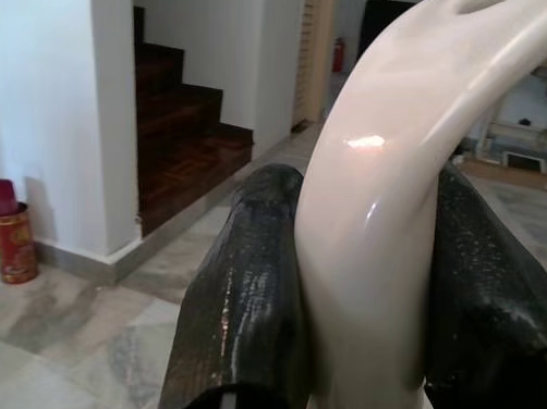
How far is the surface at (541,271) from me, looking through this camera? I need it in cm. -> The surface at (541,271) has a depth from the camera of 6.2 cm.
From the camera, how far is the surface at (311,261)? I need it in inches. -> From the lens, the surface at (311,261) is about 2.4 in away.
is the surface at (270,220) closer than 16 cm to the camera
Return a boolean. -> True
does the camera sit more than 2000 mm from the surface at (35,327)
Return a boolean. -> False
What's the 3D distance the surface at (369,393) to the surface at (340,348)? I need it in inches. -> The segment joining the surface at (369,393) and the surface at (340,348) has a length of 0.4 in.
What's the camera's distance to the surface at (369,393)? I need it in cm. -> Measured from the camera, the surface at (369,393) is 6.6 cm away.
